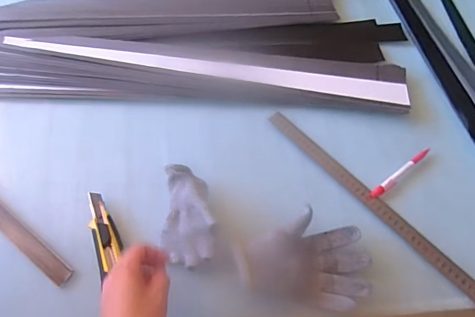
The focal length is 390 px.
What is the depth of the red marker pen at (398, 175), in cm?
61.1
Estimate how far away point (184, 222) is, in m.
0.535
